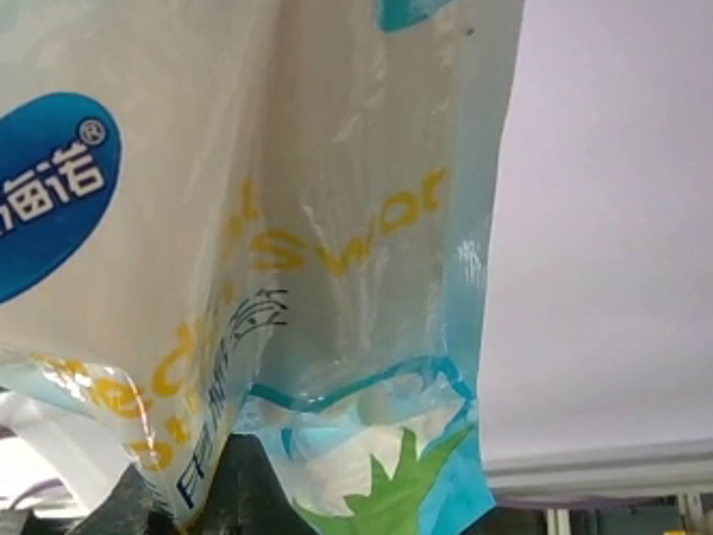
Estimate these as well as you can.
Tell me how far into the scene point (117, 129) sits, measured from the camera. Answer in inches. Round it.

3

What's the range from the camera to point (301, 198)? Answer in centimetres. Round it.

12

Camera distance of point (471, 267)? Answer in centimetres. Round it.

13

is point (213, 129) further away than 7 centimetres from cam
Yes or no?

yes

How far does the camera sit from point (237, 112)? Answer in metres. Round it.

0.10

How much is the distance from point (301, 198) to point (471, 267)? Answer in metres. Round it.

0.03

